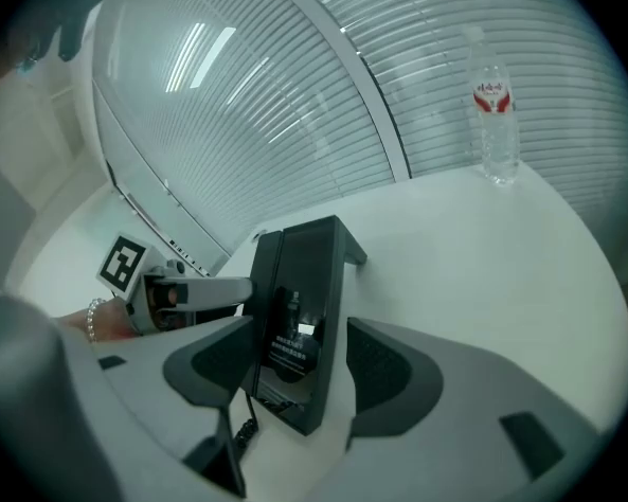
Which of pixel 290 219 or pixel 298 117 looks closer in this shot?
pixel 298 117

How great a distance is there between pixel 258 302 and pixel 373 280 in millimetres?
152

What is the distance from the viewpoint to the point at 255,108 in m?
0.324

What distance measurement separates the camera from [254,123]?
0.359 metres

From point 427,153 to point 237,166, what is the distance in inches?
22.70

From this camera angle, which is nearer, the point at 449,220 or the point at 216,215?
the point at 449,220

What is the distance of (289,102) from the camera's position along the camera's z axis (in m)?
0.297

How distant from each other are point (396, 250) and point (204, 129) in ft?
2.231

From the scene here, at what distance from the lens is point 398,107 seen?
0.785ft

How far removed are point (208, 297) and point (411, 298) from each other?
220 mm

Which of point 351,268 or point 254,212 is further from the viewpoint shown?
point 254,212

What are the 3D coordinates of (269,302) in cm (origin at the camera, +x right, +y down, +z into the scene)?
(-4.0, 4.8, 14.1)

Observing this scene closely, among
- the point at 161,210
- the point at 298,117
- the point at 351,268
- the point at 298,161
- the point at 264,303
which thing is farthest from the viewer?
the point at 161,210

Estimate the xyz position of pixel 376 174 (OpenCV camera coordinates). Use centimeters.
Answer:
(16.3, -19.7, 37.6)

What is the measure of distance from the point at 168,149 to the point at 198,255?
31.93 inches

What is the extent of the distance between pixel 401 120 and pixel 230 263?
0.634 metres

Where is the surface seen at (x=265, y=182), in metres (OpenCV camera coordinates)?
(-0.169, -0.238, 0.514)

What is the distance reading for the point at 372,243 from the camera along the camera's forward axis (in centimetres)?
26.1

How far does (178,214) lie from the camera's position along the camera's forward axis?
3.005ft

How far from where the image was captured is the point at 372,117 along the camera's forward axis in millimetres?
246

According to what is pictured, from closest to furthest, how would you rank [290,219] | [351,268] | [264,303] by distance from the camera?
[264,303], [351,268], [290,219]

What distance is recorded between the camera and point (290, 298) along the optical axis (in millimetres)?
131

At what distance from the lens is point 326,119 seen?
0.310m
